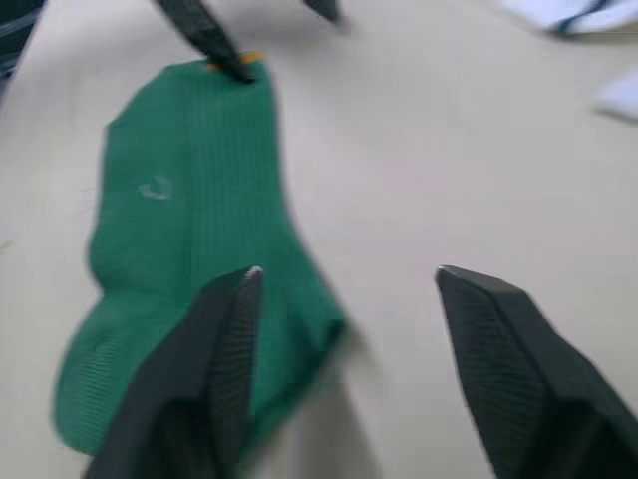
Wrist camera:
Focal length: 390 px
Of the spot at (180, 126) and the spot at (93, 90), is the latter farther from the camera? (yes/no)

Yes

In the actual world, the spot at (596, 93) is how far from the spot at (448, 319)? Tell me briefly.

approx 12.5 centimeters

the depth at the spot at (21, 446)? Answer in a sentence.

I'd say 11.9 centimeters.

